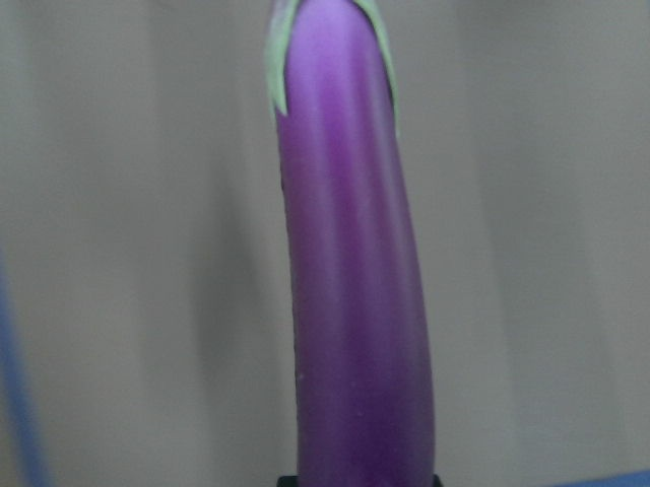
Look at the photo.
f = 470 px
Q: distance camera point 143,325
A: 9.9 inches
Q: What depth does the camera see point 645,182 at?
A: 10.4 inches
Q: Estimate the distance between the camera and point 141,251.
A: 9.9 inches
Q: Please estimate how far point 143,325 lies from point 293,219.
A: 6.8 inches
Q: Depth estimate for point 305,272, please.
A: 4.3 inches
Q: How far back from the lens is point 27,466?
A: 9.8 inches
Q: Along the viewing direction, how far away is point 107,299?
A: 9.8 inches
Q: How far is point 293,219 from me, looking through this camera?
A: 4.3 inches
